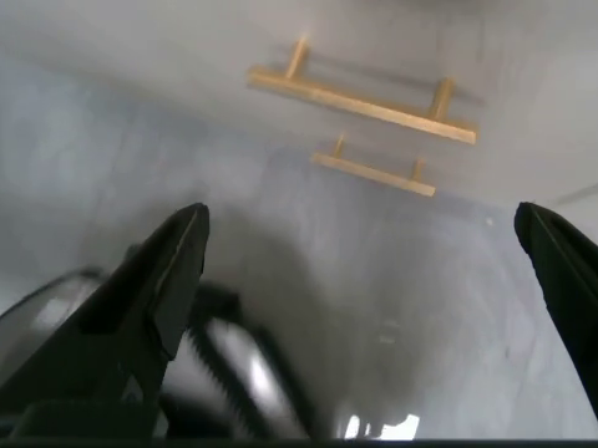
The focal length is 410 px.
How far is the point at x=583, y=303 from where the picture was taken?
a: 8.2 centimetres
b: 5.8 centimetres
a

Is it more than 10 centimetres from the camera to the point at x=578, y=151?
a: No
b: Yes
b

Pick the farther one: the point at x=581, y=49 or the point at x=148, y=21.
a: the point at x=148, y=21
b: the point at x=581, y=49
a

